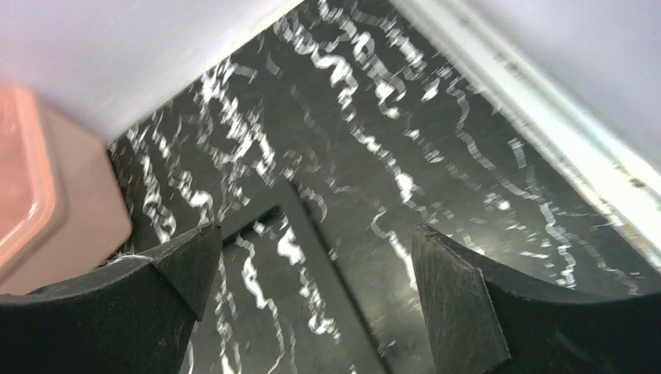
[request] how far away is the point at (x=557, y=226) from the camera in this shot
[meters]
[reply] 0.263 meters.
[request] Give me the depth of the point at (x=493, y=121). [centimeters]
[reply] 30.7 centimeters.
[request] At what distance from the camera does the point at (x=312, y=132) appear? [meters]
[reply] 0.374 meters.
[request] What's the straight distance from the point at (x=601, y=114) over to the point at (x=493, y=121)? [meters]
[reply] 0.087 meters.
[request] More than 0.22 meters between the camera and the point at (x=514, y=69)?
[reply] Yes.
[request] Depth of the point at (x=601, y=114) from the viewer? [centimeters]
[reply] 28.8 centimeters.
